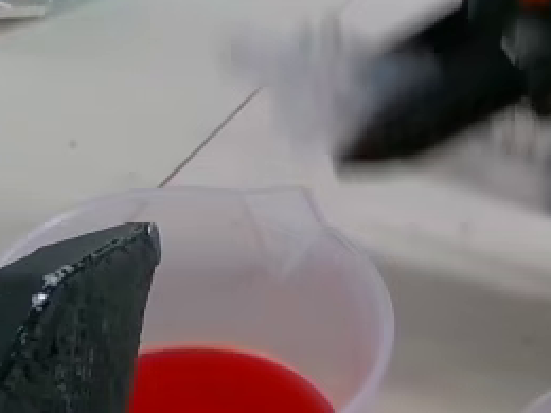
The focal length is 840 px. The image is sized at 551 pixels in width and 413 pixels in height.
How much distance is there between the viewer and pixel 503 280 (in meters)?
0.361

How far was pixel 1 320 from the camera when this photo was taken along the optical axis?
7.2 cm

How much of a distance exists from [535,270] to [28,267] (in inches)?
12.68

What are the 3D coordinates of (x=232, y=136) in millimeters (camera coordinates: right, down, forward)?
(-22, -37, 448)

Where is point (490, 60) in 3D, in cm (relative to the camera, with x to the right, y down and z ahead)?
(6.5, -4.4, 24.6)

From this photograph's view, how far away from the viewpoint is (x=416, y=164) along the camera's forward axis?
0.277m

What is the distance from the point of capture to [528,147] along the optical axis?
0.281 m

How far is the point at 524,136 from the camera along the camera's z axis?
0.902 feet

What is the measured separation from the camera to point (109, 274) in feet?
0.287

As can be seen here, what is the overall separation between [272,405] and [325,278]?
40 mm

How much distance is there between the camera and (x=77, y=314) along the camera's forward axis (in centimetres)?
7.9

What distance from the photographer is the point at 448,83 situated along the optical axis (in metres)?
0.252

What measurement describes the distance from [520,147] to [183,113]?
0.748 feet

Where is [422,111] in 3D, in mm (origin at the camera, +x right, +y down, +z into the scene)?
(46, -30, 257)

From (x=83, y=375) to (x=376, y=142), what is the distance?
0.661 feet

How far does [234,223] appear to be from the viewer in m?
0.227
